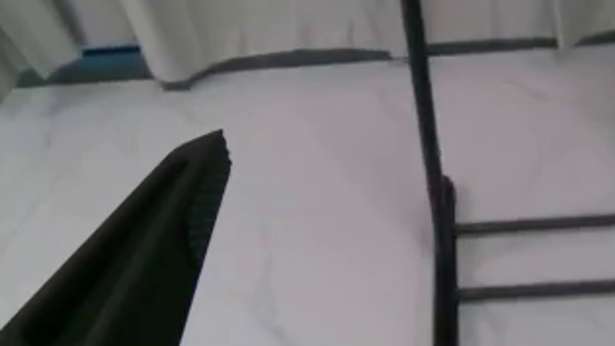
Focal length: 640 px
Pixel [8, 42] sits 160 cm from the camera.
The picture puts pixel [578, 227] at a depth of 103 cm.
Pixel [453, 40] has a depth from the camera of 155 cm.
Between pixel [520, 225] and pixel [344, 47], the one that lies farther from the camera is pixel [344, 47].
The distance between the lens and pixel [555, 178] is 115 cm.
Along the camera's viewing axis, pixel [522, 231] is 106 cm out.
